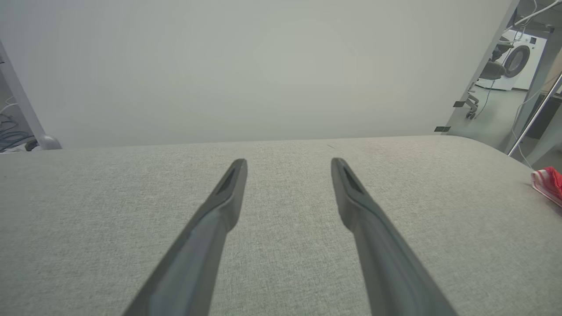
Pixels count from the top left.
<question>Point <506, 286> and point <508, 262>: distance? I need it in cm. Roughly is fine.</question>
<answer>Approx. 3 cm.</answer>
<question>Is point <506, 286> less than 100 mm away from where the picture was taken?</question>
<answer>No.</answer>
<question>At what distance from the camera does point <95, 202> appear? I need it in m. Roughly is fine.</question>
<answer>Approx. 0.22 m.</answer>
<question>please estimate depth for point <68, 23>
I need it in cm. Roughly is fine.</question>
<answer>Approx. 40 cm.</answer>
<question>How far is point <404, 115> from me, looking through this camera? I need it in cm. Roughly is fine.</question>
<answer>Approx. 67 cm.</answer>
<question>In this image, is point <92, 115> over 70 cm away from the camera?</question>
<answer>No.</answer>
